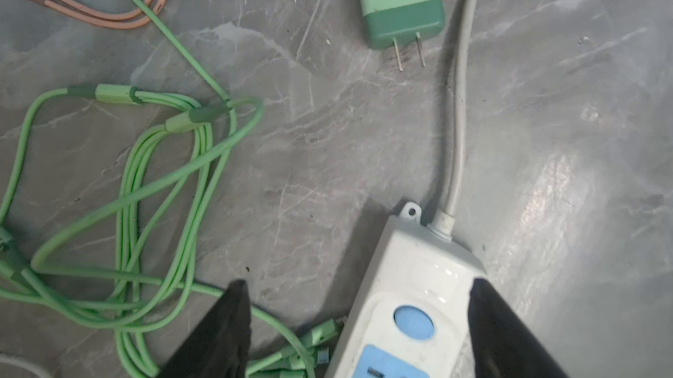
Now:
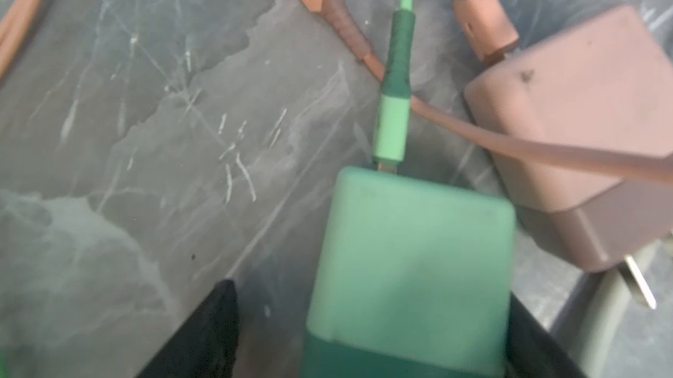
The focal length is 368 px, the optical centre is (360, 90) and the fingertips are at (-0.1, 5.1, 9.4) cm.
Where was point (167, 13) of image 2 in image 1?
out of view
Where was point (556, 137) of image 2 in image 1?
out of view
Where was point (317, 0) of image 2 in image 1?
out of view
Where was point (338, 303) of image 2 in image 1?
out of view
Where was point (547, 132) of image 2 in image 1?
out of view
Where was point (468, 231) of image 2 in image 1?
out of view
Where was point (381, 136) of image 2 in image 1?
out of view
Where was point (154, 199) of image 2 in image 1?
[262, 12]
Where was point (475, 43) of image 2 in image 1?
out of view
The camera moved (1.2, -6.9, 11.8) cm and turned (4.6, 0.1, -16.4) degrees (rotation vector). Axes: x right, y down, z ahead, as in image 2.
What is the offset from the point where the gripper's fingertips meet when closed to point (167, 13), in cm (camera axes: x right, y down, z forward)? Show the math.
In image 1: out of view, so can't triangulate
Depth by eye ≈ 11.2 cm
Right of the camera = (x - centre x) × depth / focal length = (167 - 360) × 11.2 / 368 = -5.9 cm
Down from the camera = (y - centre y) × depth / focal length = (13 - 90) × 11.2 / 368 = -2.3 cm
From the fingertips = (right, down, depth) - fingertips = (-5.9, -2.3, 11.2) - (-0.1, 5.1, 9.4) = (-5.8, -7.4, 1.8) cm
If I closed now, would that point be between the fingertips? no
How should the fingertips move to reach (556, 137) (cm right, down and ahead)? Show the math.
In image 1: out of view, so can't triangulate
Depth by eye ≈ 8.0 cm
Right of the camera = (x - centre x) × depth / focal length = (556 - 360) × 8.0 / 368 = 4.3 cm
Down from the camera = (y - centre y) × depth / focal length = (137 - 90) × 8.0 / 368 = 1.0 cm
From the fingertips = (right, down, depth) - fingertips = (4.3, 1.0, 8.0) - (-0.1, 5.1, 9.4) = (4.4, -4.1, -1.4) cm
If I closed now, would that point be between the fingertips? no
